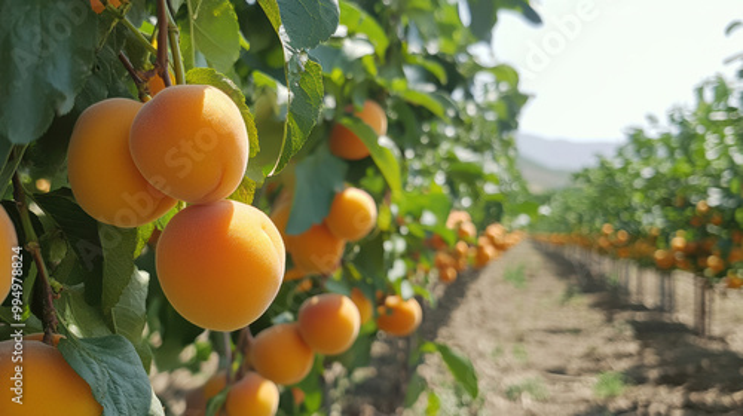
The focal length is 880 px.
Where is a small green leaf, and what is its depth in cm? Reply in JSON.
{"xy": [232, 94], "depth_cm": 34.8}
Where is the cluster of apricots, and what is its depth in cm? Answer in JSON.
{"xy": [196, 174], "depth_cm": 31.2}
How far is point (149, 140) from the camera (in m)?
0.31
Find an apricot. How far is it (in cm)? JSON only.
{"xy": [220, 263], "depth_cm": 32.5}
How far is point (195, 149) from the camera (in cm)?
31.4
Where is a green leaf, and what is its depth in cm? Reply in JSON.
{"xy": [300, 104], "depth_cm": 35.2}
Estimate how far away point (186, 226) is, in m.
0.33
